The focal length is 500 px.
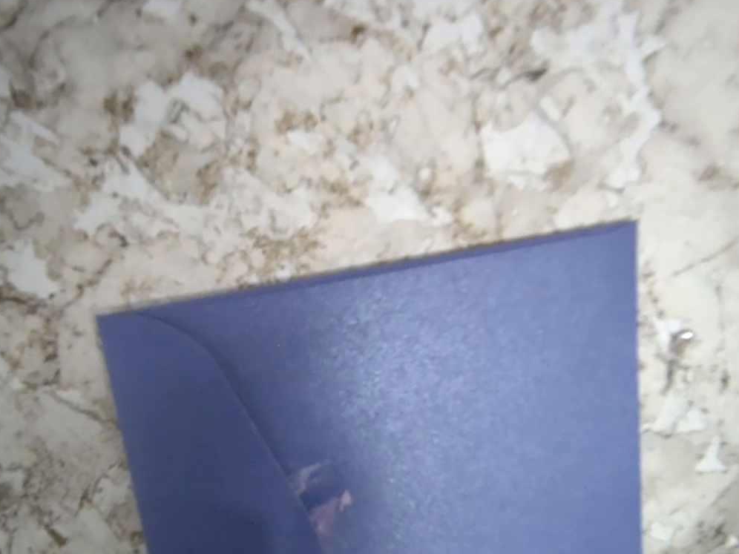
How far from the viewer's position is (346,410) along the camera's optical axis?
101 mm

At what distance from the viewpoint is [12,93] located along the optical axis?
8.2cm

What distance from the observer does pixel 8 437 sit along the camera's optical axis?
85mm

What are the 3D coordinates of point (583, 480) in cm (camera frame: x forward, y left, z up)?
(11.7, -4.5, -4.2)

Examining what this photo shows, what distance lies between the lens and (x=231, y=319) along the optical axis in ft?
0.308

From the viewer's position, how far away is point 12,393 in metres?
0.085

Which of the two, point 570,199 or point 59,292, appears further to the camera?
point 570,199

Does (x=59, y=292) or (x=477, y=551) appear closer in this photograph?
(x=59, y=292)

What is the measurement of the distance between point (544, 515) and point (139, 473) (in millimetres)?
87

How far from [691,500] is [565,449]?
0.033 meters

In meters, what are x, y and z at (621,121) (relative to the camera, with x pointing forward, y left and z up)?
(0.111, -0.047, 0.028)

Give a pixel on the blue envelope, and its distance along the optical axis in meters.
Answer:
[459,446], 0.109 meters

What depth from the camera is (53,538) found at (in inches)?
3.51

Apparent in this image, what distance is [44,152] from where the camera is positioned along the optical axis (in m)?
0.084

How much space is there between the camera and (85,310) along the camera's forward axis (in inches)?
3.45

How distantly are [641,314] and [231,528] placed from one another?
0.094 m

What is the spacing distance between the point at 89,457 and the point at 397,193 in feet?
0.259

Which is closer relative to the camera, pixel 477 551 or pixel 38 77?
pixel 38 77
